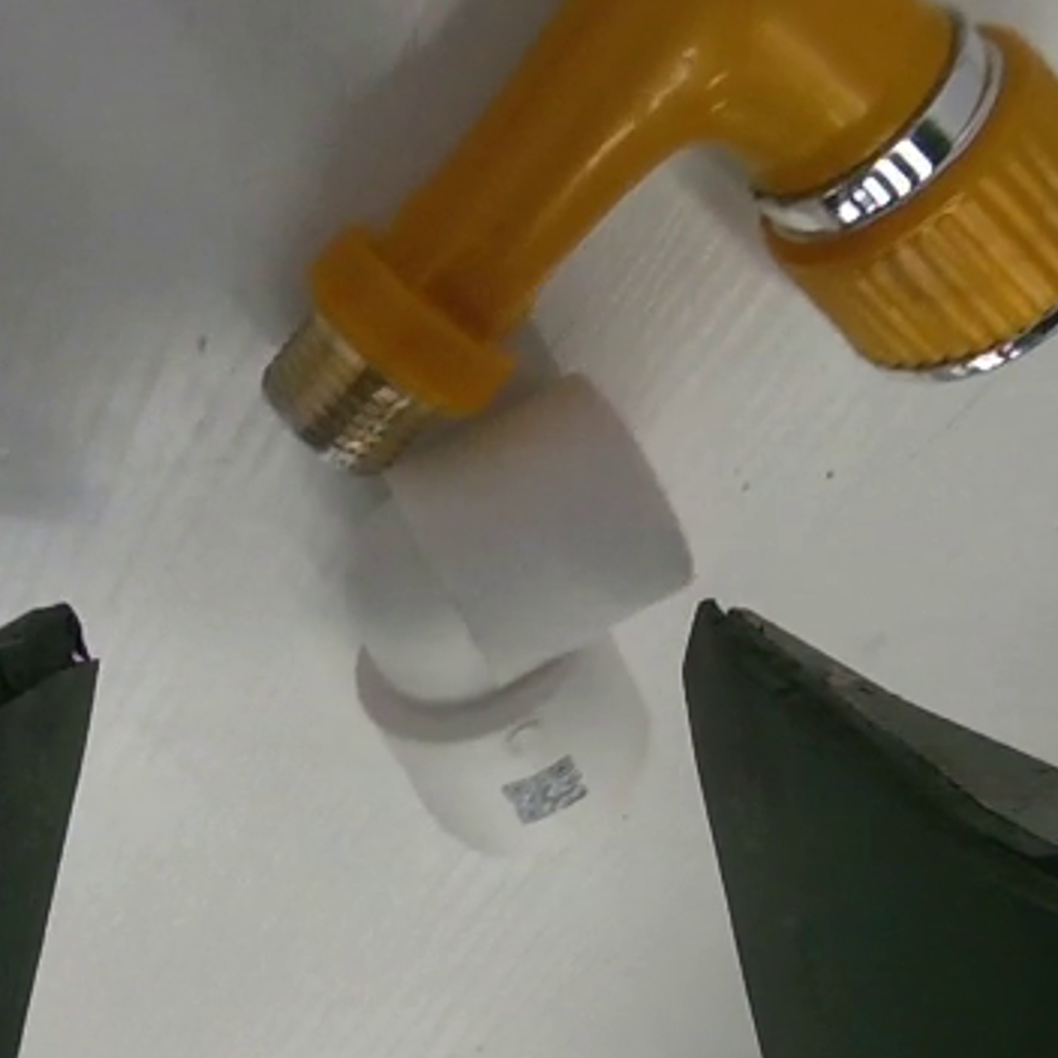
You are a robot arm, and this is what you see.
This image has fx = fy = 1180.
**Question:** Horizontal position check: is the orange faucet right or left of the white fitting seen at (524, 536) in the image?
**Answer:** right

**Question:** Tell me if the orange faucet is up or down from the white fitting in this photo.
**Answer:** up

**Question:** Is the white fitting thinner than 3 centimetres across? (yes/no)
**Answer:** No.

